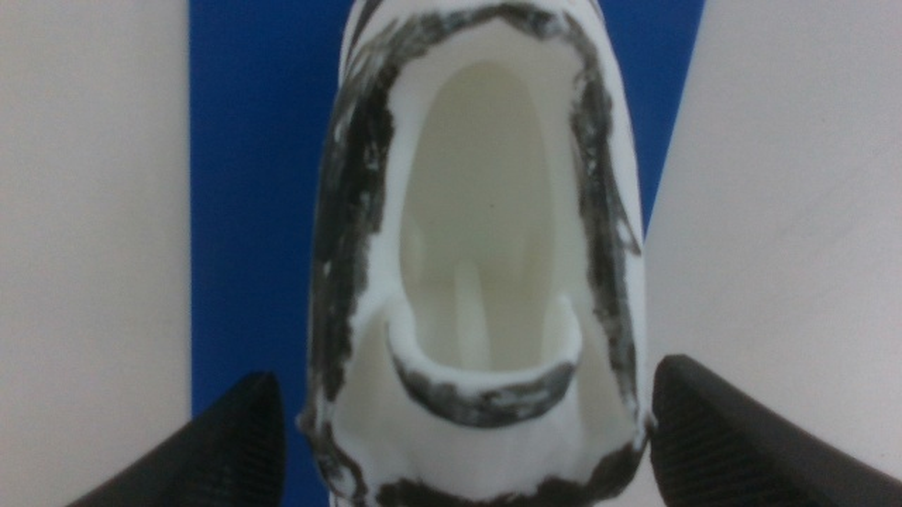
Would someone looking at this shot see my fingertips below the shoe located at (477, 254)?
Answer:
Yes
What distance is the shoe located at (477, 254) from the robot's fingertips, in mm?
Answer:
About 35 mm
